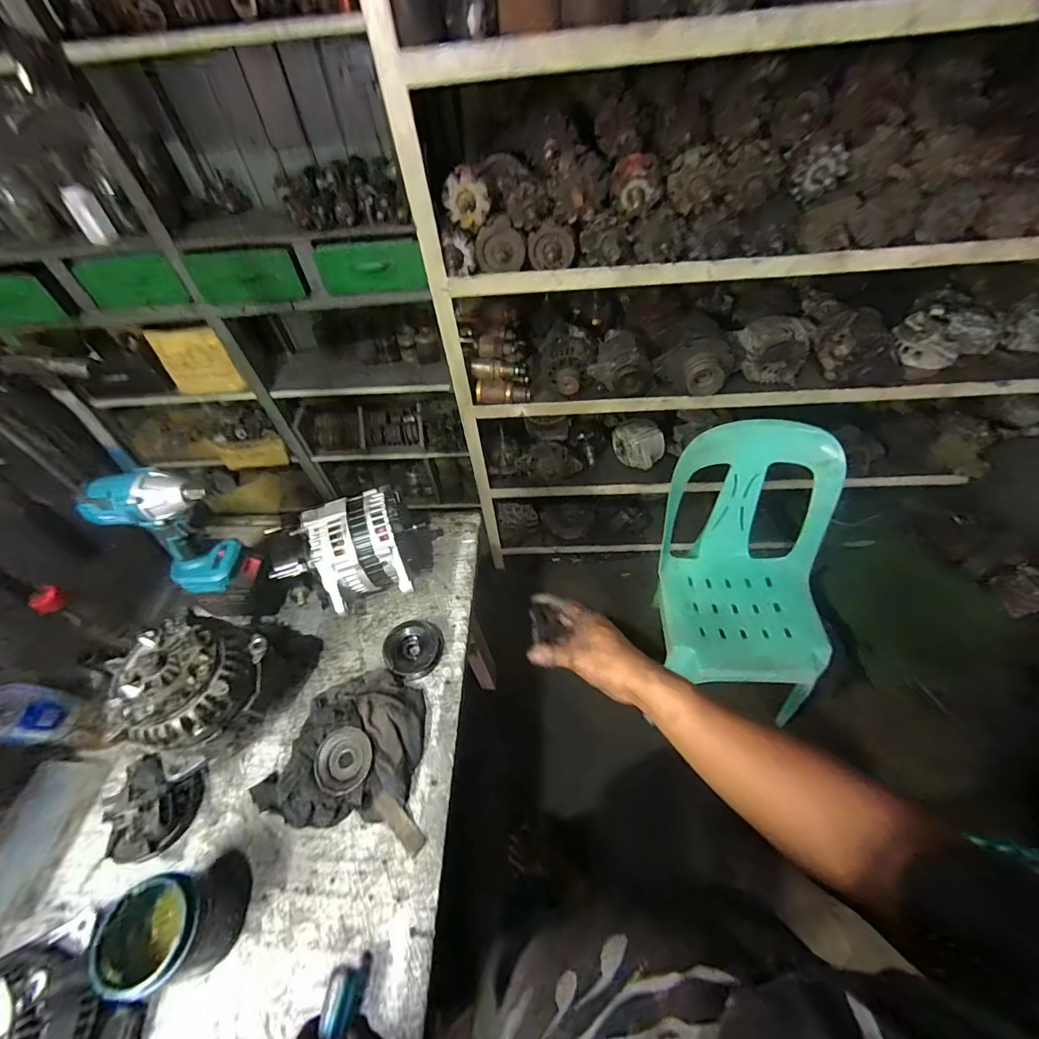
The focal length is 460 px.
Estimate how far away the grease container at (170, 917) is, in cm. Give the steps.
Edges: (87, 966), (252, 889)
True span ≈ 19.3 cm
Span in the image = √((252 - 87)² + (966 - 889)²) = 182 px
Distance from the camera = focal length · true span / span in the image = 460 · 19.3 / 182 = 48.8 cm
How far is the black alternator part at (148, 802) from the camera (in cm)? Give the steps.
Edges: (149, 754), (149, 859)
True span ≈ 12.9 cm
Span in the image = 859 - 754 = 105 px
Distance from the camera = focal length · true span / span in the image = 460 · 12.9 / 105 = 56.5 cm
